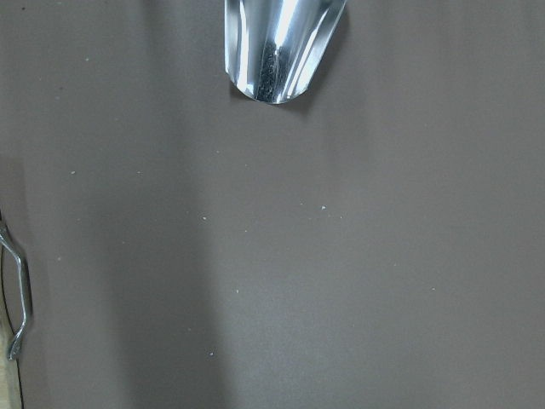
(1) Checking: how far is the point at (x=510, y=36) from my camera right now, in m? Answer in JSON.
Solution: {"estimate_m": 0.336}
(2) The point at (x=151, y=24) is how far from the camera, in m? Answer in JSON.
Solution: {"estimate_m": 0.331}
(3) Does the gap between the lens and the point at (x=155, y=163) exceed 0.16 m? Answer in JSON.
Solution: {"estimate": true}
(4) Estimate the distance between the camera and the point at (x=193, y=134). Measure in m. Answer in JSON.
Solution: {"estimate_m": 0.336}
